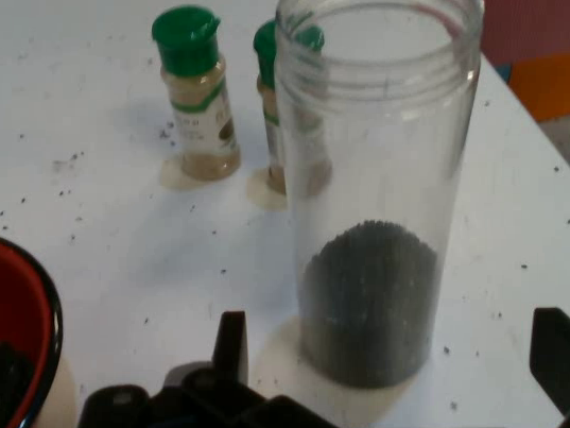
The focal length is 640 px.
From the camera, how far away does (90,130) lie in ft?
1.513

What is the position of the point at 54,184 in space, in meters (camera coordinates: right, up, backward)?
(-0.154, 0.020, -0.426)

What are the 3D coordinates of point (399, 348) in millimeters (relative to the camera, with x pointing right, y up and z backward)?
(51, -60, -286)

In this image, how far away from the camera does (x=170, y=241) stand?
15.06 inches

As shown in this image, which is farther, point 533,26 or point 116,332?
point 533,26

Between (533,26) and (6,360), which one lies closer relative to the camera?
(6,360)

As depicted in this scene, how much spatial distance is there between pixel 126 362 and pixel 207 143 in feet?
0.457

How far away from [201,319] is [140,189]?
0.113m

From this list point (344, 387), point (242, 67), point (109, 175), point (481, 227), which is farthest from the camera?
point (242, 67)

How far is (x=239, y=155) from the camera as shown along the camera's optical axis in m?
0.419

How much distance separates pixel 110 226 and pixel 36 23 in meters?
0.270

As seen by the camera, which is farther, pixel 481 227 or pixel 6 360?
pixel 481 227

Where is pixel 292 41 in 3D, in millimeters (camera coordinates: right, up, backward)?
(2, 50, -189)

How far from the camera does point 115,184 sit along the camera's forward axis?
16.57 inches

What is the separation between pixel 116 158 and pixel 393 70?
0.299m

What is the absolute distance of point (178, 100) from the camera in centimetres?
37.0

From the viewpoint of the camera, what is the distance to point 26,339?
1.060 ft

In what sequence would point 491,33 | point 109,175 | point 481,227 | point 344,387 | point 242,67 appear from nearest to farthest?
point 344,387 → point 481,227 → point 109,175 → point 242,67 → point 491,33

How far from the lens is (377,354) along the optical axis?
0.285m

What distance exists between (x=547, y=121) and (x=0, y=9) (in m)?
1.037

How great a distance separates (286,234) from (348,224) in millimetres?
155

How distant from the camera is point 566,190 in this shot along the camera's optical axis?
1.240ft

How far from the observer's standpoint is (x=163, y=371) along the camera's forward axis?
1.067ft
